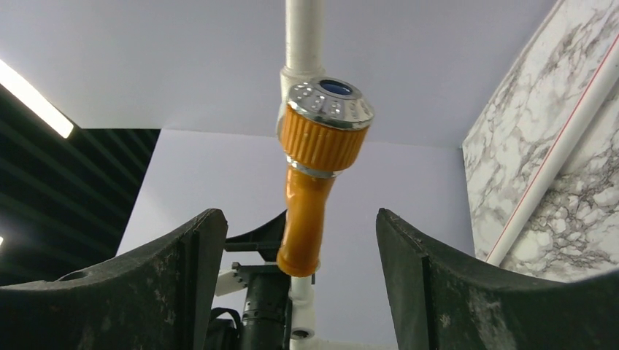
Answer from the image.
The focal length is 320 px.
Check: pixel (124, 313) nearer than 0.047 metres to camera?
Nope

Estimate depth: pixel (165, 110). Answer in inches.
36.2 inches.

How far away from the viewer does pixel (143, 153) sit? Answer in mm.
2810 millimetres from the camera.

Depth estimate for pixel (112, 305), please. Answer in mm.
It's about 66 millimetres away.

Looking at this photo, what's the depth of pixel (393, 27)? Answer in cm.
60.8 centimetres, roughly.

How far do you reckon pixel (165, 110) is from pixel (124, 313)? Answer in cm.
Straight line: 95.8 centimetres.

